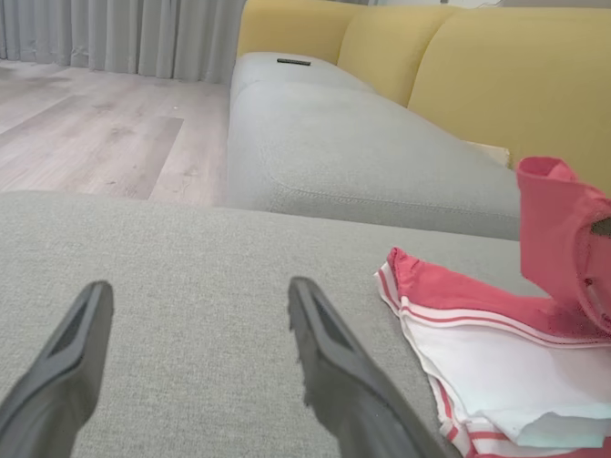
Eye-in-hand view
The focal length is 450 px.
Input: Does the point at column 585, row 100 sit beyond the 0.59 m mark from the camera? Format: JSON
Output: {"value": true}
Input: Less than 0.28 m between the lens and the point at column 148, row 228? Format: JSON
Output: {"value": false}
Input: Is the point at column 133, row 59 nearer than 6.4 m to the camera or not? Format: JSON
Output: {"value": true}
